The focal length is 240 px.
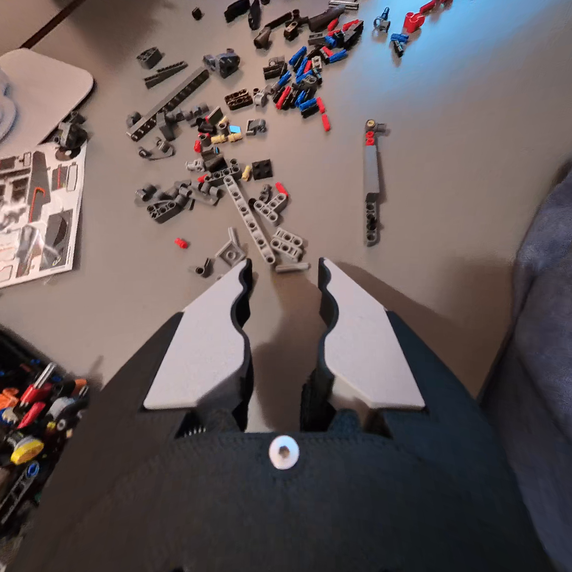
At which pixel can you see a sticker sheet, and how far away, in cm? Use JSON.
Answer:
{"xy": [34, 213], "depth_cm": 21.7}

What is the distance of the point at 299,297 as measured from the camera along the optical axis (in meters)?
0.166

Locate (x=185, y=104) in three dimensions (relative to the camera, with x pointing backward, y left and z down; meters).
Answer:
(-0.236, 0.099, -0.179)

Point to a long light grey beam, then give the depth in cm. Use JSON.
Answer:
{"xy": [249, 220], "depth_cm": 18.3}

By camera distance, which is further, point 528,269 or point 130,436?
point 528,269

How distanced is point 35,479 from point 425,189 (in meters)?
0.289

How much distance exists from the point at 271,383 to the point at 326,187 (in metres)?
0.149

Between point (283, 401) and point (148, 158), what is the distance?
235 millimetres

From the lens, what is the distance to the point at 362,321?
8.7 centimetres

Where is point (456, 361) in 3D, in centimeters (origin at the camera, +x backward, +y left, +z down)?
(-14.2, -10.1, 4.5)

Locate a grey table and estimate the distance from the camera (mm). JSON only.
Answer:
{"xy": [433, 185], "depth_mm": 177}

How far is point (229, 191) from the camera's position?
0.190m

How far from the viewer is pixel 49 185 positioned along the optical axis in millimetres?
225

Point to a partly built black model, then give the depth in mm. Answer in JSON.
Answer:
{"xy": [73, 136], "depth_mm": 230}

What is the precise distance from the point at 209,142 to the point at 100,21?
271 mm

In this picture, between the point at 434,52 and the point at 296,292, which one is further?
the point at 434,52

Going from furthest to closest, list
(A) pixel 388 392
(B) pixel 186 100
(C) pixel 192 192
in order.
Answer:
1. (B) pixel 186 100
2. (C) pixel 192 192
3. (A) pixel 388 392

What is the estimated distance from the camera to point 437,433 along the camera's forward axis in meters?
0.056

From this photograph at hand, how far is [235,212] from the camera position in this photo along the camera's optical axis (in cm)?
19.2

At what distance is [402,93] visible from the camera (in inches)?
8.07

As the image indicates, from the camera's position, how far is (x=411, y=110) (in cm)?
19.9
